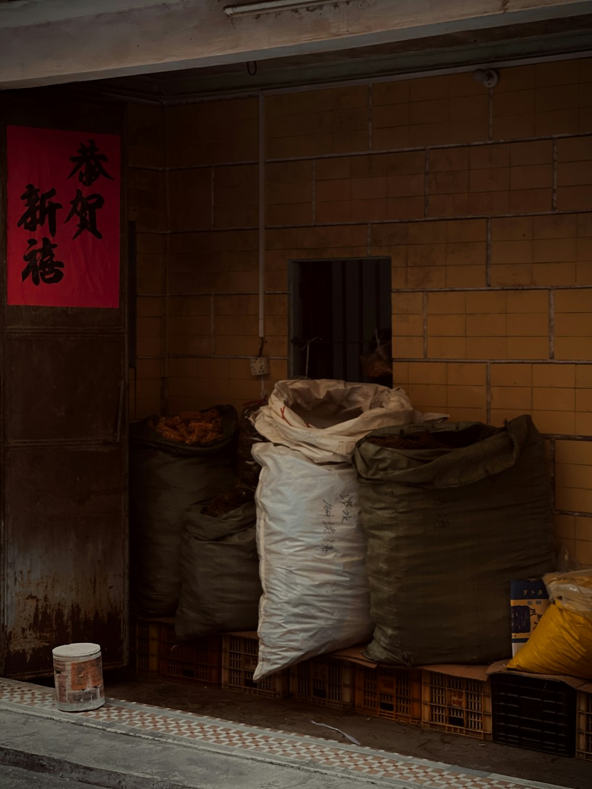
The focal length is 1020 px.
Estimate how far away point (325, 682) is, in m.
4.707
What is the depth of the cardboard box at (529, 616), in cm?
431.6
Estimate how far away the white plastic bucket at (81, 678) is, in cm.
412.5
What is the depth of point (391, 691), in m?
4.512
